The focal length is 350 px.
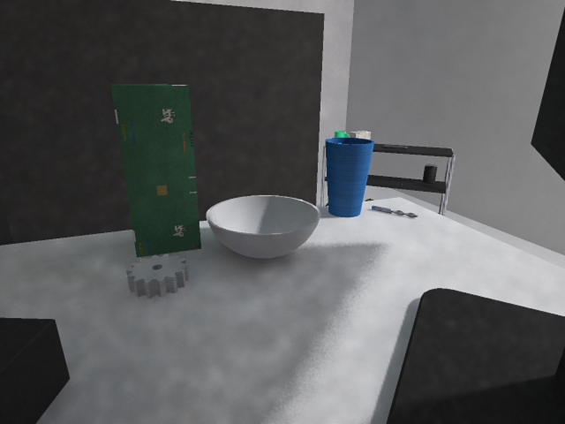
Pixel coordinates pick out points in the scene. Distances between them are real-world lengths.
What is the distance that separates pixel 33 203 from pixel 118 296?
0.567 metres

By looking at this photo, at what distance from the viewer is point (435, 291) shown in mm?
321

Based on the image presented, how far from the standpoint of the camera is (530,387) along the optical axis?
0.722ft

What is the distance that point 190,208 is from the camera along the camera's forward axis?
1.320 ft

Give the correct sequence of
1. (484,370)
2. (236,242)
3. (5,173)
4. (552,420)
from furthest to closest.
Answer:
(5,173) → (236,242) → (484,370) → (552,420)

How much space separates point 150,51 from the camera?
2.388 feet

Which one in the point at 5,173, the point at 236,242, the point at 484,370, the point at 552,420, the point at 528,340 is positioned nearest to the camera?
the point at 552,420

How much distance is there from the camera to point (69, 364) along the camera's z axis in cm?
24.8

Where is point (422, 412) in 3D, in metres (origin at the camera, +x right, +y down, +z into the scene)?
(0.081, 0.116, 0.203)

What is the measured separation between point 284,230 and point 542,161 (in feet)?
8.288

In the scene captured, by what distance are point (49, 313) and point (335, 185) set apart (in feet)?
1.226

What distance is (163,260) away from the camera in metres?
0.359

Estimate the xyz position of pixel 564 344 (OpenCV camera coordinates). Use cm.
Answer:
(20.7, 9.8, 25.6)

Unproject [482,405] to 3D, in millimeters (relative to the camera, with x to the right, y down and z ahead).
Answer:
(119, 115, 207)

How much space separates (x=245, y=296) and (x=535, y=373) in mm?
226

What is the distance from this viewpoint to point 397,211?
1.774 ft

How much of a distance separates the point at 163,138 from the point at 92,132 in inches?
18.51

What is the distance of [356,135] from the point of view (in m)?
2.188

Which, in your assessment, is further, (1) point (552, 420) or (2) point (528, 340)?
(2) point (528, 340)

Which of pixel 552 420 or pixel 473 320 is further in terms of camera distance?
pixel 473 320

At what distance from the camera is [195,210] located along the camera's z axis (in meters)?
0.405

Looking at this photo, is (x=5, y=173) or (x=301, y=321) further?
(x=5, y=173)
